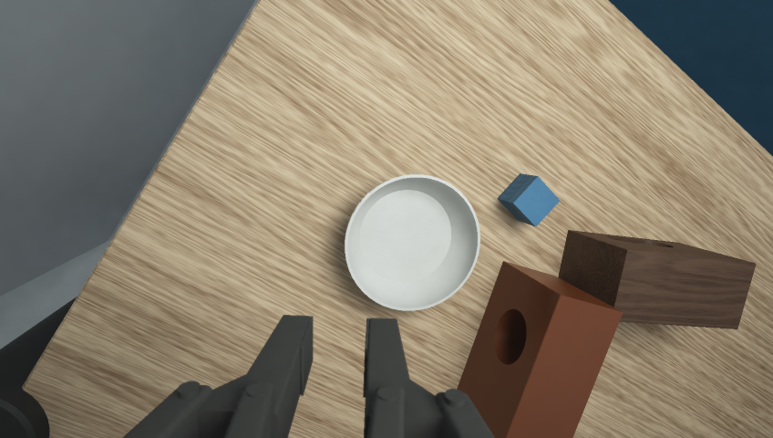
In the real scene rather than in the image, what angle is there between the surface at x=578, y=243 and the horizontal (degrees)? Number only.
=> 90
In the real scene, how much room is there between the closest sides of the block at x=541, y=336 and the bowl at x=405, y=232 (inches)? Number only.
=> 1.7
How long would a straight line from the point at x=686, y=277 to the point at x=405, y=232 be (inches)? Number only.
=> 9.1
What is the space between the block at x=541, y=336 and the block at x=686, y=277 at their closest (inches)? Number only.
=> 0.2
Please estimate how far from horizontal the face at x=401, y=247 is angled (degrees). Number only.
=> 0
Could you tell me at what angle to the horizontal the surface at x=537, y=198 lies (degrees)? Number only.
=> 0
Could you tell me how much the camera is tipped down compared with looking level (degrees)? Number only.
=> 75
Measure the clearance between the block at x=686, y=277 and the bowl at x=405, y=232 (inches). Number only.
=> 4.1
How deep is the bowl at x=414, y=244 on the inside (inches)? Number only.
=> 1.1
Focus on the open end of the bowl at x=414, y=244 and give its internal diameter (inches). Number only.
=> 4.2
